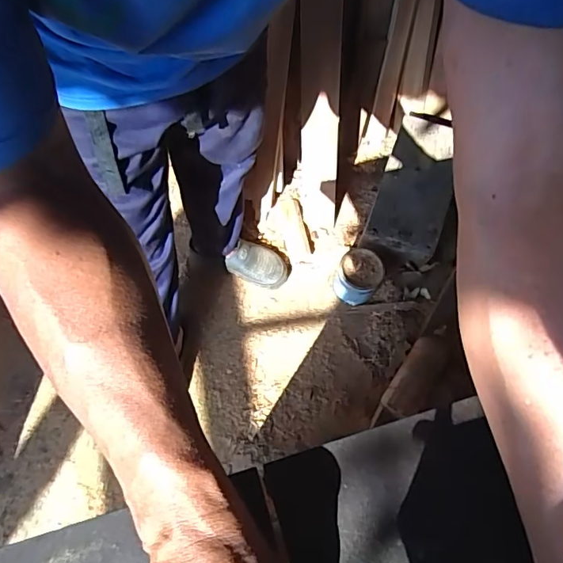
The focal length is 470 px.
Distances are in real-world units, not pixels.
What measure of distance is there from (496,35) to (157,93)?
494mm

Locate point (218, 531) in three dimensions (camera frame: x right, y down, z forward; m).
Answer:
(-0.031, 0.126, 0.234)

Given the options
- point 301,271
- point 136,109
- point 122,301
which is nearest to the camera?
point 122,301

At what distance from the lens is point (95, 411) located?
0.256 metres

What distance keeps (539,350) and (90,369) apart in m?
0.231

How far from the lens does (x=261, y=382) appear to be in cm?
117.2

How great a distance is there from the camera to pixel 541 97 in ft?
0.684

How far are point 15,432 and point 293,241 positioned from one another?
0.847 meters

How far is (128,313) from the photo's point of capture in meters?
0.273

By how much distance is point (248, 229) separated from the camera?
4.364ft

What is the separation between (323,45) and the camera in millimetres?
1004

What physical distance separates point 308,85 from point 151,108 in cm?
53.7

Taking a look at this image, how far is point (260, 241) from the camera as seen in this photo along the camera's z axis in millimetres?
1330

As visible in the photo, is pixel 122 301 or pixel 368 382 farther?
pixel 368 382

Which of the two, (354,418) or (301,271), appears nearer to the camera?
(354,418)

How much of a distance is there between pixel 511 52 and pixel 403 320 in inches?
41.79

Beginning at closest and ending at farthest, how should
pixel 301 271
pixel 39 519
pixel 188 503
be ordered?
pixel 188 503, pixel 39 519, pixel 301 271

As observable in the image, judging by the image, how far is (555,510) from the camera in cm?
22.2

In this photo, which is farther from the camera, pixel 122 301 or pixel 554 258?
pixel 122 301

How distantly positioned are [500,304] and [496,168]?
67mm

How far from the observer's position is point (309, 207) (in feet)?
4.390

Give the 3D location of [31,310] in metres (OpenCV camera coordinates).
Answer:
(-0.140, 0.016, 0.261)

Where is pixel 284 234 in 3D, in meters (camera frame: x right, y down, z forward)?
(0.009, -0.134, 1.339)
